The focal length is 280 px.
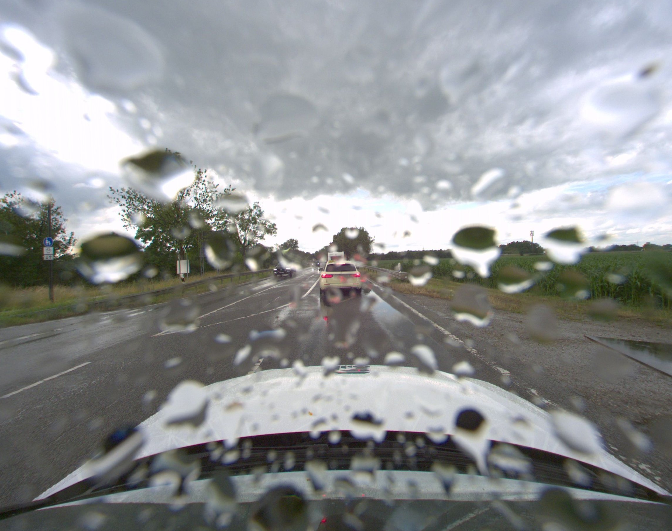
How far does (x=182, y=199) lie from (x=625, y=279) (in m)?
32.6

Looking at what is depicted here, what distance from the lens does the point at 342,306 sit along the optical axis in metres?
9.28

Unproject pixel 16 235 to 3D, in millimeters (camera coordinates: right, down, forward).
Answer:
(-32039, -3001, 29192)

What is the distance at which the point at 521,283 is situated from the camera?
1576cm

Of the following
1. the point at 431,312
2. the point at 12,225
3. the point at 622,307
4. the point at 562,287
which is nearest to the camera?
the point at 431,312

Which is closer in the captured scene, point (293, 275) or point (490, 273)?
point (490, 273)

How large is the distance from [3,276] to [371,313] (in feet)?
122

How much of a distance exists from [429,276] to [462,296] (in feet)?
68.5

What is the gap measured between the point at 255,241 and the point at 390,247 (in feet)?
102

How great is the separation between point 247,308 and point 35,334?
5132 millimetres

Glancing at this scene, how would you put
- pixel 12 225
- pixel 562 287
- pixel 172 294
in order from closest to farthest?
pixel 562 287, pixel 172 294, pixel 12 225

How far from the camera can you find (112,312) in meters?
10.5

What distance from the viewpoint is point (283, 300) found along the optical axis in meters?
11.1

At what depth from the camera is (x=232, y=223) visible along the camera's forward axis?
40072 millimetres

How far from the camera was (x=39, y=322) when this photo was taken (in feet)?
30.4

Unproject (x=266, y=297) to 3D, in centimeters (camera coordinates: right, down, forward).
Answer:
(-288, 132, 1188)

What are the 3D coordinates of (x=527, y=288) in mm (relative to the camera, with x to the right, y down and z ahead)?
(10478, 1243, 15323)

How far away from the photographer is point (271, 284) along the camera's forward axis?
62.8 ft

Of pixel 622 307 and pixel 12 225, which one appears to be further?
pixel 12 225

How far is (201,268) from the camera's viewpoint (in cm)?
5216

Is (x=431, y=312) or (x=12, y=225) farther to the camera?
(x=12, y=225)

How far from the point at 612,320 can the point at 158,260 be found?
161ft

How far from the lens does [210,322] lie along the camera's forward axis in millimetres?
7490
